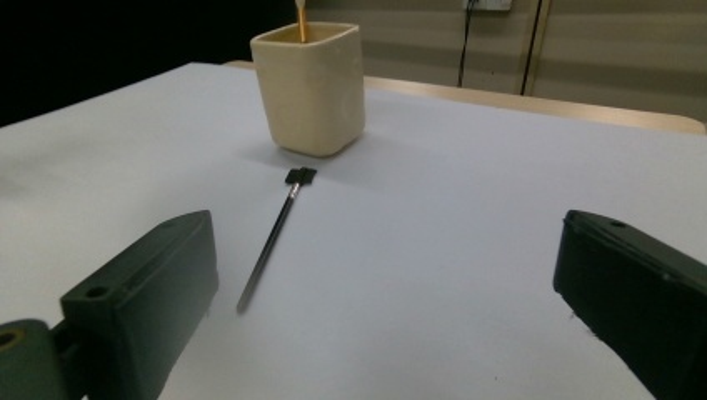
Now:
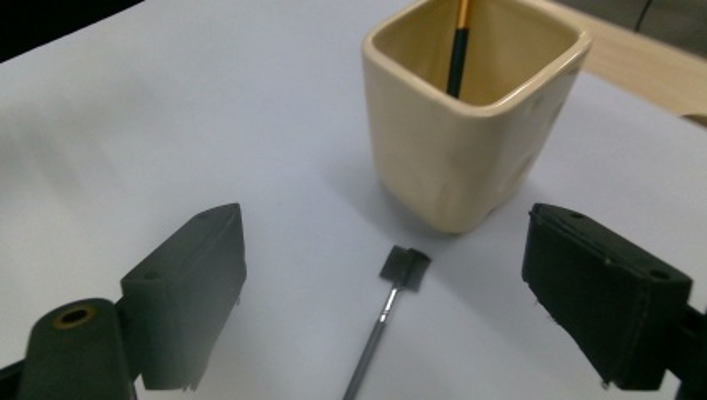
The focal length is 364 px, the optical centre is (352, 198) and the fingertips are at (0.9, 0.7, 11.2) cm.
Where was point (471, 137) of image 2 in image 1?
[311, 60]
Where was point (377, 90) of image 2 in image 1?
[263, 62]
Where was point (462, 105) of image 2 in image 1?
[303, 44]
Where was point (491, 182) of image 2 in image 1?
[335, 101]
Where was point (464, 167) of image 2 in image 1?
[315, 85]
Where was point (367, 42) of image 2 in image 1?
[254, 40]
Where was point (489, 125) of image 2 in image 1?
[318, 51]
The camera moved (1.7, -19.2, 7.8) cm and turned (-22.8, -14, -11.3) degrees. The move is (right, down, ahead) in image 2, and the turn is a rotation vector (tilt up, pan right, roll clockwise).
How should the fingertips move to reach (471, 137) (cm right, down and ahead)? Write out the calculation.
Match in image 1: (311, 60)
Lens distortion: small
Without the rotation = (311, 60) rotated by (22.8, 14, 11.3) degrees = (457, -149)
Shift in y = -149 − 137 = -286 px
Pixels from centre = -149 − 198 = -347 px
Depth = (focal length × move down − pixels from centre × move ahead) / shift = (364 × (-19.2) − (-347) × 7.8) / (-286) = (-6988.8 − (-2706.6)) / (-286) = -4282.2 / (-286) = 15.0 cm
Right of the camera = (x − centre x) × depth / focal length = (471 − 352) × 15.0 / 364 = 4.9 cm
Down from the camera = (y − centre y) × depth / focal length = (137 − 198) × 15.0 / 364 = -2.5 cm
Offset = (right, down, depth) − fingertips = (4.9, -2.5, 15.0) − (0.9, 0.7, 11.2) = (4.0, -3.2, 3.8) cm
Is that point where the fingertips would close? no
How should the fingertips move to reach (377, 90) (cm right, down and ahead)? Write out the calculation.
Match in image 1: (263, 62)
Lens distortion: small
Without the rotation = (263, 62) rotated by (22.8, 14, 11.3) degrees = (395, -149)
Shift in y = -149 − 90 = -239 px
Pixels from centre = -149 − 198 = -347 px
Depth = (focal length × move down − pixels from centre × move ahead) / shift = (364 × (-19.2) − (-347) × 7.8) / (-239) = (-6988.8 − (-2706.6)) / (-239) = -4282.2 / (-239) = 17.9 cm
Right of the camera = (x − centre x) × depth / focal length = (377 − 352) × 17.9 / 364 = 1.2 cm
Down from the camera = (y − centre y) × depth / focal length = (90 − 198) × 17.9 / 364 = -5.3 cm
Offset = (right, down, depth) − fingertips = (1.2, -5.3, 17.9) − (0.9, 0.7, 11.2) = (0.3, -6.0, 6.7) cm
Is that point where the fingertips would close? no
